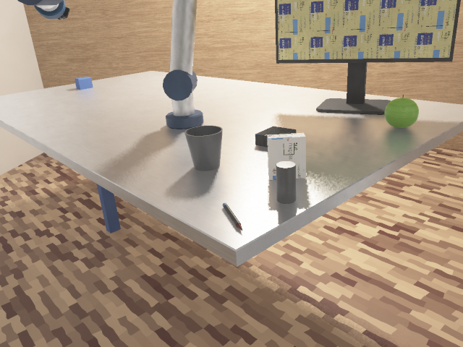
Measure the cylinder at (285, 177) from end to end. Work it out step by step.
True size ≈ 7.3 cm
Edge pixels: (285, 161), (285, 203)
Apparent size = 203 − 161 = 42 px
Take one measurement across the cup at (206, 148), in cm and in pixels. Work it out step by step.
True size ≈ 6.8 cm
Edge pixels: (189, 148), (221, 148)
Apparent size = 221 − 189 = 32 px
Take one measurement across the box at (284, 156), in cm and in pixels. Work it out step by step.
True size ≈ 7.3 cm
Edge pixels: (267, 157), (305, 155)
Apparent size = √((305 − 267)² + (157 − 155)²) = 38 px
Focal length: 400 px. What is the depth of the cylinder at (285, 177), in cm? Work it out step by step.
Depth = focal length × true size / apparent size = 400 × 7.3 / 42 = 69.5 cm
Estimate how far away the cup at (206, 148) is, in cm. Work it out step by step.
Depth = focal length × true size / apparent size = 400 × 6.8 / 32 = 85.0 cm
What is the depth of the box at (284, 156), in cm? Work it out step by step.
Depth = focal length × true size / apparent size = 400 × 7.3 / 38 = 76.8 cm
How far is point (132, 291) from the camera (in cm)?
182.1
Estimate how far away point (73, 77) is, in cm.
375.0
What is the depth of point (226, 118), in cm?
127.5
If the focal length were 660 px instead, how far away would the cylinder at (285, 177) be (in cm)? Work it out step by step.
Depth = focal length × true size / apparent size = 660 × 7.3 / 42 = 114.7 cm
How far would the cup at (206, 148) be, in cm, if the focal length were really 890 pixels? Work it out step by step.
Depth = focal length × true size / apparent size = 890 × 6.8 / 32 = 189.1 cm
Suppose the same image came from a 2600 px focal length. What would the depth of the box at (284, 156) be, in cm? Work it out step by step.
Depth = focal length × true size / apparent size = 2600 × 7.3 / 38 = 499.5 cm
